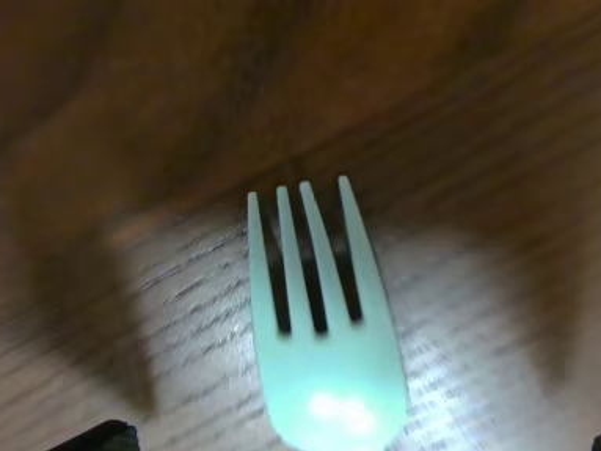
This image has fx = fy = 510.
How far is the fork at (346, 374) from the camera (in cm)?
8.8
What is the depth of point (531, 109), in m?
0.082
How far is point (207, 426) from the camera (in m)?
0.107
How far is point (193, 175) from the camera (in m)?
0.084
